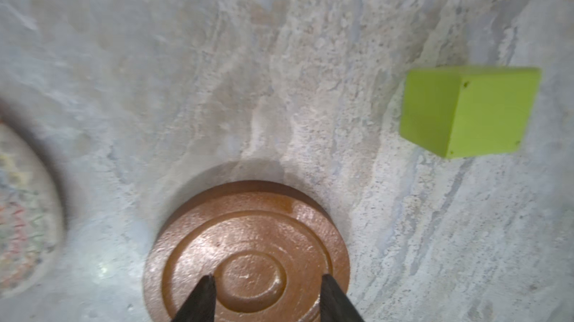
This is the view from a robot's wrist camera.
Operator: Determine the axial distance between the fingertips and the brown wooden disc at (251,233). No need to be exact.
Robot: approximately 3 centimeters
